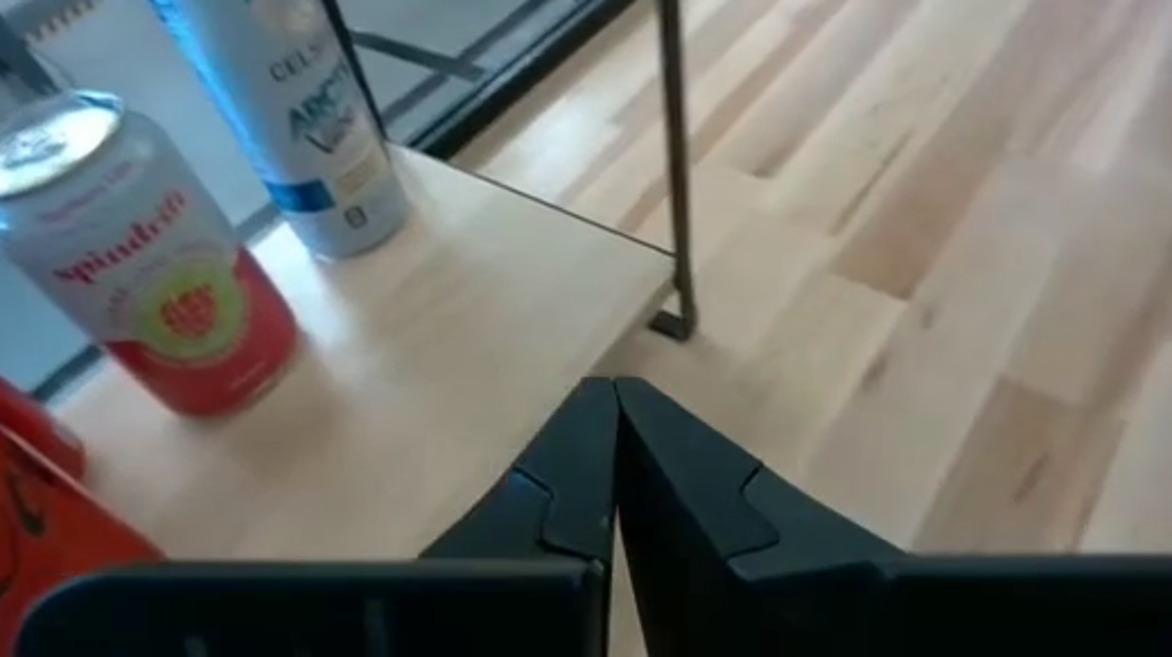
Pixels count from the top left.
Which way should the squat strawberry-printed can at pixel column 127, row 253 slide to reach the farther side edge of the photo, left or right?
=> right
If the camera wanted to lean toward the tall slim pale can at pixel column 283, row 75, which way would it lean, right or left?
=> left
